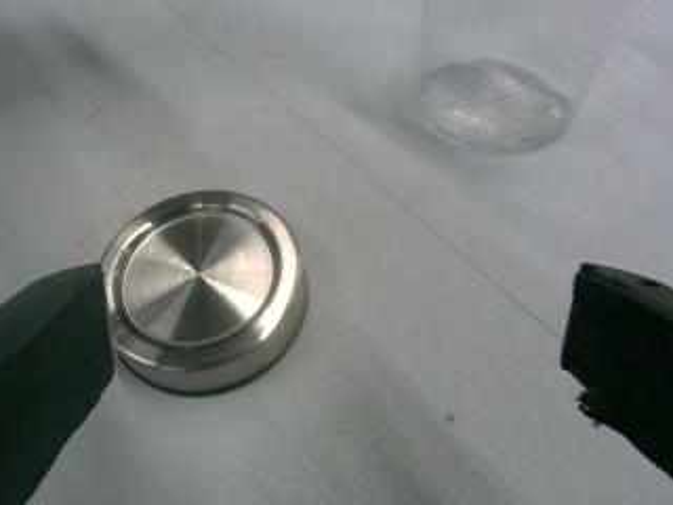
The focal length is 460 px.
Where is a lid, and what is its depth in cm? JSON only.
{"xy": [200, 289], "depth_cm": 15.2}
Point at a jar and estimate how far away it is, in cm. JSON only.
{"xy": [491, 99], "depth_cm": 22.1}
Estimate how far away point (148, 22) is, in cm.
28.3
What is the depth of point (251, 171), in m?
0.20
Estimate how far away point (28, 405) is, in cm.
6.2
